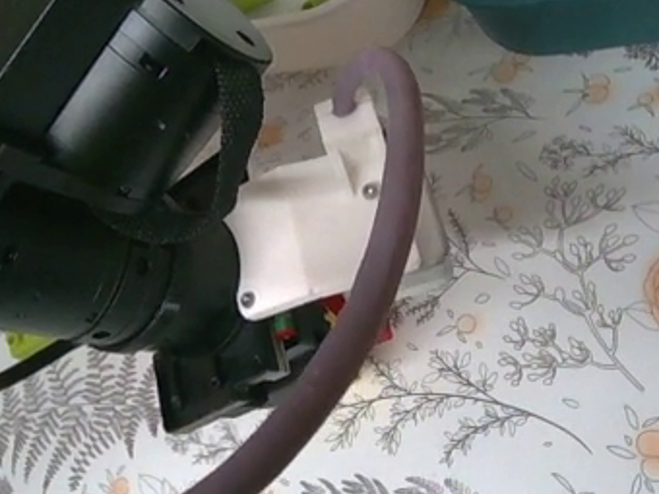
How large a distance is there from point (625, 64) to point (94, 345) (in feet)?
0.872

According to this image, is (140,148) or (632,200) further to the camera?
(632,200)

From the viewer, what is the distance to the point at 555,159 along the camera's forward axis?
0.354m

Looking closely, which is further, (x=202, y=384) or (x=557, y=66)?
(x=557, y=66)

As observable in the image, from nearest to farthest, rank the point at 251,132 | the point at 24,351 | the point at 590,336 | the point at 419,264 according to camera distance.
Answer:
1. the point at 251,132
2. the point at 419,264
3. the point at 590,336
4. the point at 24,351

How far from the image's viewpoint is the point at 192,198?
230mm

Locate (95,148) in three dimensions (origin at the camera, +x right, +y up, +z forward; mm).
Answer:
(-60, 25, 193)

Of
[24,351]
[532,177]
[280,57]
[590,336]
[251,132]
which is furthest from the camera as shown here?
[24,351]

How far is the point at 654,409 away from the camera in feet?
0.982

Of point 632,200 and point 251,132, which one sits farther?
point 632,200

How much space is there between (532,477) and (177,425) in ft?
0.485

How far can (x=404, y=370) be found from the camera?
1.164 ft

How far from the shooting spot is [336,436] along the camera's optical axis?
14.16 inches

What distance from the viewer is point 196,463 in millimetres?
391

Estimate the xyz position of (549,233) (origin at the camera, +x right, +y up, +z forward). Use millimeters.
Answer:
(100, 6, 344)

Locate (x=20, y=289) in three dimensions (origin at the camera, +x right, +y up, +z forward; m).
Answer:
(-0.087, -0.012, 0.212)

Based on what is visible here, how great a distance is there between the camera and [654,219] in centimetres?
32.4

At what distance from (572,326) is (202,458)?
198 millimetres

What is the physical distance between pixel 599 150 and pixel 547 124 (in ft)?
0.095

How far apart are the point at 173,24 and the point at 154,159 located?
36 millimetres

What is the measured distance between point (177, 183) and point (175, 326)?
0.189ft

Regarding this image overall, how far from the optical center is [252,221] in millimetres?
268

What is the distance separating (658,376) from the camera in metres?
0.303
